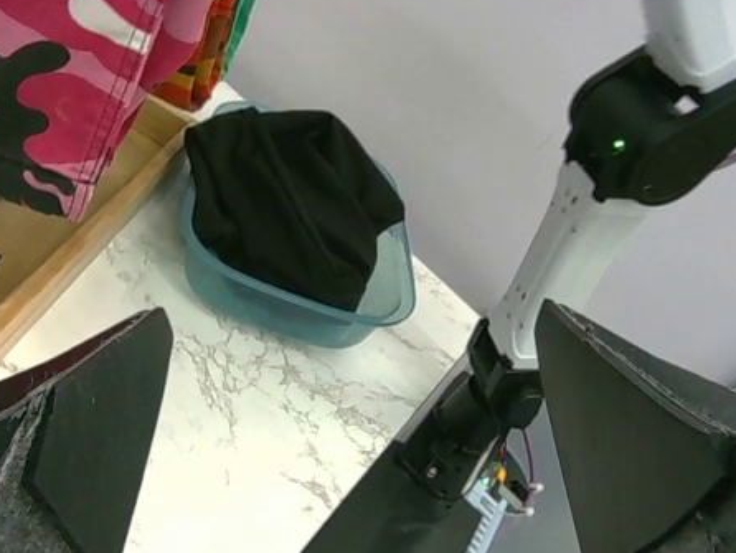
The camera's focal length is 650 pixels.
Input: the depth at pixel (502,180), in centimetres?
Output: The distance between the lens and pixel (502,180) is 92.0 cm.
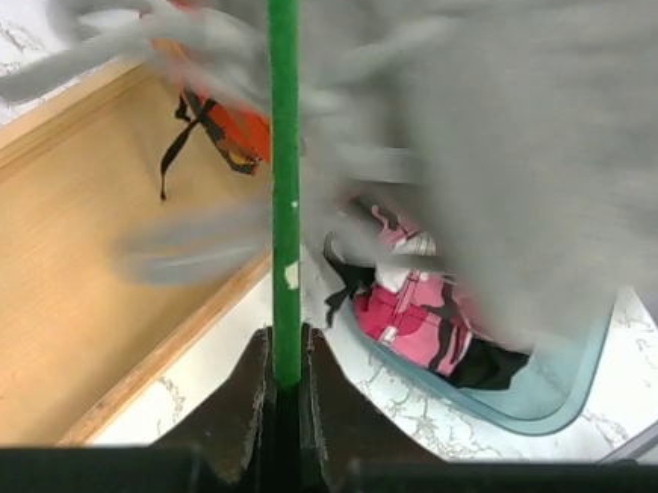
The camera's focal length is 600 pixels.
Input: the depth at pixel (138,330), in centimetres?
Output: The distance between the lens and pixel (138,330) is 49.7 cm.
